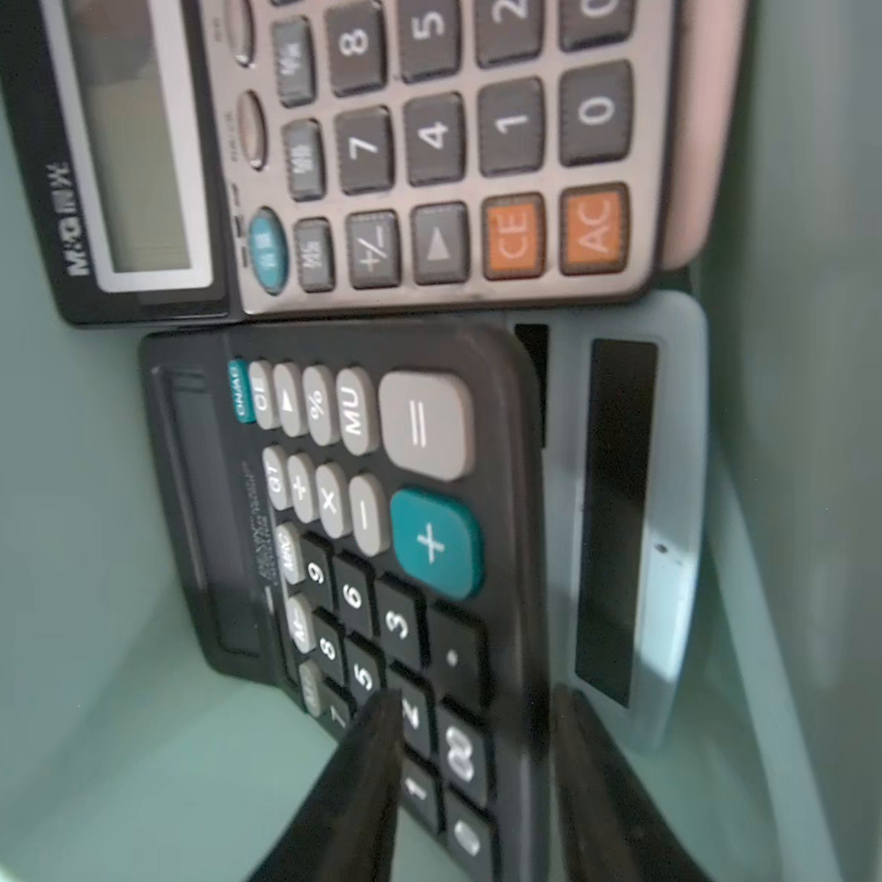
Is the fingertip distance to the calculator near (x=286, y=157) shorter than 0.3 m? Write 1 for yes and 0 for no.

1

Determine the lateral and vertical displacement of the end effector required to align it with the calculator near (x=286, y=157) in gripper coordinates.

left 0.049 m, then up 0.091 m

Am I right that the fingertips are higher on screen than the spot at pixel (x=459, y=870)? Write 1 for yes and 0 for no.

1

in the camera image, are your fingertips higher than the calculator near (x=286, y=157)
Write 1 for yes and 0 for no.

0

